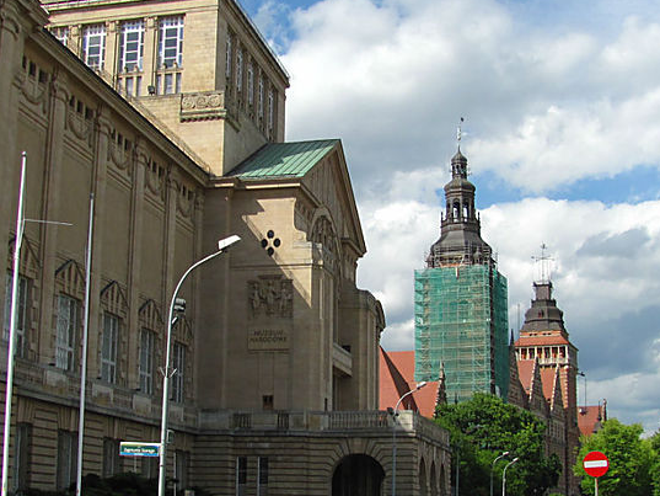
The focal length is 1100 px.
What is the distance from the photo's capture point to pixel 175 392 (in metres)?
57.1

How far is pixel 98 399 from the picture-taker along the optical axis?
152 feet

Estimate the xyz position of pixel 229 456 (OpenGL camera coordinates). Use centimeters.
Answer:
(-543, -1119, -5920)

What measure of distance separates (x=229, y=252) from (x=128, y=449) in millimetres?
32065

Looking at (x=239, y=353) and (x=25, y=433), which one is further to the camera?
(x=239, y=353)

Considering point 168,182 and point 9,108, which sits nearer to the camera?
point 9,108

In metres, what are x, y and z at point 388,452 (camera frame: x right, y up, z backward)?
(3.15, -10.93, -59.15)

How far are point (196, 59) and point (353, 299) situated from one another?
18895mm

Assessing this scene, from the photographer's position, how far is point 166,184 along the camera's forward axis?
56778 millimetres

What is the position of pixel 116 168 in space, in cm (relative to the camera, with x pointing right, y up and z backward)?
(-990, 370, -5076)

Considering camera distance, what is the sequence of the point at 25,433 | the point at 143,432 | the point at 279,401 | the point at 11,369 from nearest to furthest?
the point at 11,369 < the point at 25,433 < the point at 143,432 < the point at 279,401

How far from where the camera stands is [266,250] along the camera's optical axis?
62043 mm

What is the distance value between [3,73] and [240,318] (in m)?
26.7

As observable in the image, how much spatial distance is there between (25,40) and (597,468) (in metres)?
26.6

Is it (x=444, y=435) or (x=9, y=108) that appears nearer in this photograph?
(x=9, y=108)

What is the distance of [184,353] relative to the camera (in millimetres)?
58988

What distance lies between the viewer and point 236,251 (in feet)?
204

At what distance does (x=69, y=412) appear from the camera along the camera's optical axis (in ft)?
142

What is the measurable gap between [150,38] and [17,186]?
28.8 metres

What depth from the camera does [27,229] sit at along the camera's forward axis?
4185 centimetres

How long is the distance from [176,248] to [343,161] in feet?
62.1

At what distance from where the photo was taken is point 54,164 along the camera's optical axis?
4388cm

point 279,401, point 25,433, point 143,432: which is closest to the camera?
point 25,433
